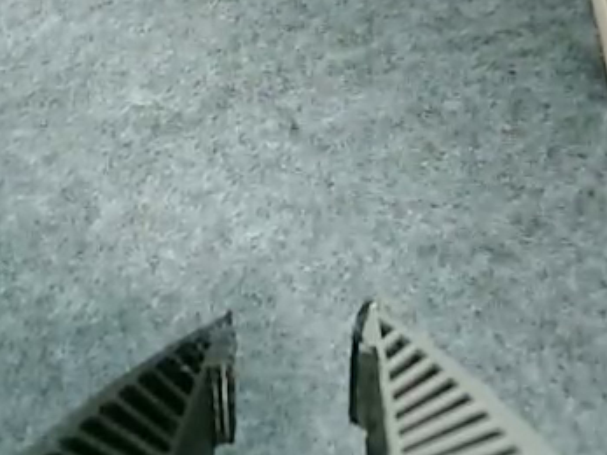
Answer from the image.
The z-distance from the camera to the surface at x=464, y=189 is 174 mm.
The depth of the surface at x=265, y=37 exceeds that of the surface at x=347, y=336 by 37 mm.
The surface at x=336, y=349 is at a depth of 165 mm.
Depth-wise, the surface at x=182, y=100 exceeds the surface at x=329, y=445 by 43 mm.
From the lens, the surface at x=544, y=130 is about 176 mm away.
